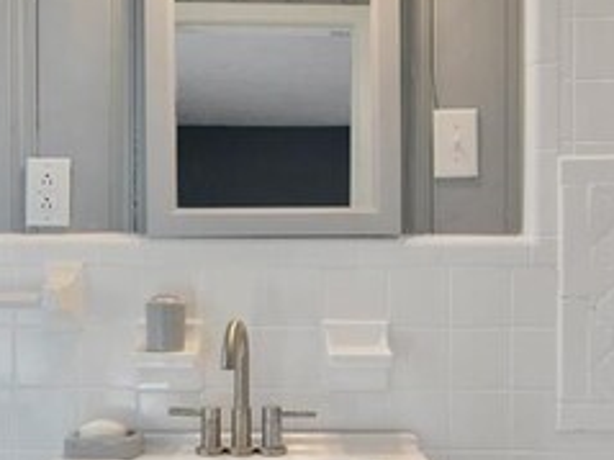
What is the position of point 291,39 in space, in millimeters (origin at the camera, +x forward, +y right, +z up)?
(1660, -28, 324)

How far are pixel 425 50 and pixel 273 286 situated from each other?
1.62 ft

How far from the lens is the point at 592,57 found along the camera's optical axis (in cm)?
167

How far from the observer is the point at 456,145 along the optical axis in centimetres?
167

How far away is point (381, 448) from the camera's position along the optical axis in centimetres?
154

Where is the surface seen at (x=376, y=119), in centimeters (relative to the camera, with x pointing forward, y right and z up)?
(165, 12, 19)

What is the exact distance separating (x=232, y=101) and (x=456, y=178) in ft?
1.35

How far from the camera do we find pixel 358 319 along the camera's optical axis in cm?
163

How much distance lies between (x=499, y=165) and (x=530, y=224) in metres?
0.12

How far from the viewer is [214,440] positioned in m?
1.50

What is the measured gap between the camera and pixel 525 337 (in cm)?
163

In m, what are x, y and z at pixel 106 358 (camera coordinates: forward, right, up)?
(1.61, -0.35, -0.22)

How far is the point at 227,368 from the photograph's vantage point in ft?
4.93

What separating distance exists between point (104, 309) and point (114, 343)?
0.06 m

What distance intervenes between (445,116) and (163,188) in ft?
1.66

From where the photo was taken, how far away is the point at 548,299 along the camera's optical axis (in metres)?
1.64

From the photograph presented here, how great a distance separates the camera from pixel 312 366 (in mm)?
1623

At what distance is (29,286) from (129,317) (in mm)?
183
